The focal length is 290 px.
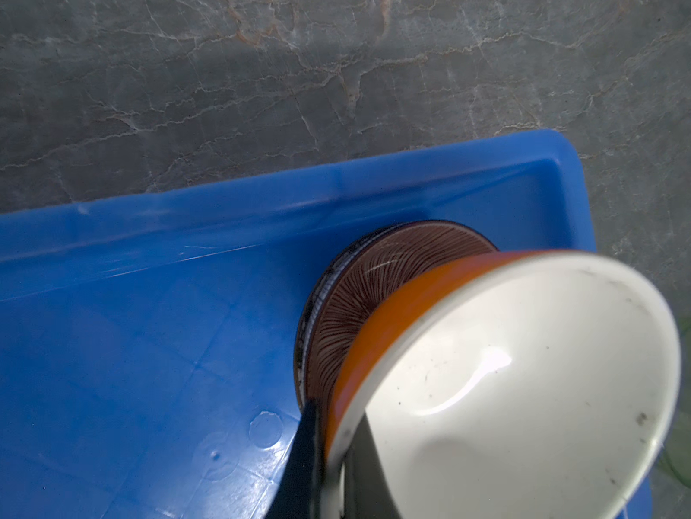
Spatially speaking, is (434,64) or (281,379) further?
(434,64)

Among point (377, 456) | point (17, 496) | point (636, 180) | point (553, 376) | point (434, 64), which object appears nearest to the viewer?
point (377, 456)

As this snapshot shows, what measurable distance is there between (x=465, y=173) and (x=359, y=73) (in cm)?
13.3

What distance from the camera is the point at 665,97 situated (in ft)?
0.988

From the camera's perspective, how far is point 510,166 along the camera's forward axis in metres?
0.117

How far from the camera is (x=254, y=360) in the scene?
0.565ft

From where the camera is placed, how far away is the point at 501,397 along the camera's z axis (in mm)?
126

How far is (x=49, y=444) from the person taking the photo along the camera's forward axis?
0.468 feet

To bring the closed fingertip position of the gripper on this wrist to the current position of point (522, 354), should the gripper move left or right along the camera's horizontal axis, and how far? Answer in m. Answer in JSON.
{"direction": "right", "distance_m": 0.076}

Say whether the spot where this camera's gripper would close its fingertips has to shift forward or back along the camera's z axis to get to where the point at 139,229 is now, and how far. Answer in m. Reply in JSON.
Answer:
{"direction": "back", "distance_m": 0.020}

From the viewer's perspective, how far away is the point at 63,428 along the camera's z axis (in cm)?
14.4

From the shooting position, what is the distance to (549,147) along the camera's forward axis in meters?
0.121

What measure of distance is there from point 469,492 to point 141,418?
0.164m

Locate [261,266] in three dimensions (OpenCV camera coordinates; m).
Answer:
(-0.051, 0.004, 0.173)

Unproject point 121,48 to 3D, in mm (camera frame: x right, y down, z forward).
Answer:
(-128, -112, 156)

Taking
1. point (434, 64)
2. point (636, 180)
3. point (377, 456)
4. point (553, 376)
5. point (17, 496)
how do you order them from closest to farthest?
1. point (377, 456)
2. point (553, 376)
3. point (17, 496)
4. point (434, 64)
5. point (636, 180)

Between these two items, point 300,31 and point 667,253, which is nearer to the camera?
point 300,31

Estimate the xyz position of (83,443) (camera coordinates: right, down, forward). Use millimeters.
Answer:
(-136, 89, 147)

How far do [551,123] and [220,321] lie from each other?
0.301 meters

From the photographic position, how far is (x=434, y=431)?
0.128m

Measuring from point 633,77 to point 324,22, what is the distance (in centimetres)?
30.7

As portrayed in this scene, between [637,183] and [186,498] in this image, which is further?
[637,183]

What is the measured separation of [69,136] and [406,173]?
0.594ft

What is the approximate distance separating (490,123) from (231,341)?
243 millimetres

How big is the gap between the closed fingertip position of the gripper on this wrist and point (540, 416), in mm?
85

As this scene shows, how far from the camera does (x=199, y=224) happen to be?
8.1 cm

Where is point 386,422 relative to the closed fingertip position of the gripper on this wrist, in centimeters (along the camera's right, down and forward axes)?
(2.1, 1.3, 2.4)
